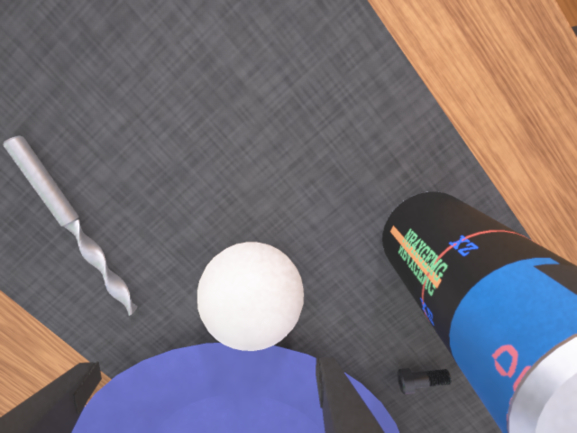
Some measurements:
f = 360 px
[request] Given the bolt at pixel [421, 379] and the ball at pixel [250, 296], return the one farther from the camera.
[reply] The bolt
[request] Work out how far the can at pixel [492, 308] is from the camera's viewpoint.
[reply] 0.109 metres
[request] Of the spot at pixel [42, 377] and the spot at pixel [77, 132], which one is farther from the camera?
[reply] The spot at pixel [42, 377]
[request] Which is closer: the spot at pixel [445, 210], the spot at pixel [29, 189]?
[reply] The spot at pixel [445, 210]
